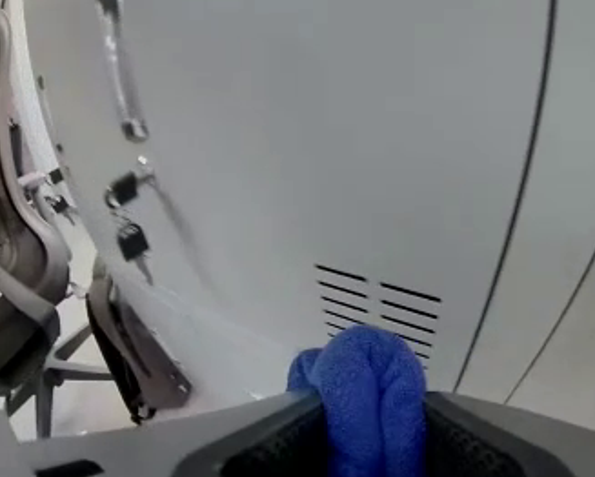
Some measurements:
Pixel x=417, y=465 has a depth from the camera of seven centimetres.
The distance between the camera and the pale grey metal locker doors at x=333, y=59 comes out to nine centimetres.
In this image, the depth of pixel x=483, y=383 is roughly twelve centimetres.
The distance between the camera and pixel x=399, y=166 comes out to nine centimetres.
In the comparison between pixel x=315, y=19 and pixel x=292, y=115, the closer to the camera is pixel x=315, y=19.
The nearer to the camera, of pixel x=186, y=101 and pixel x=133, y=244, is pixel x=186, y=101.
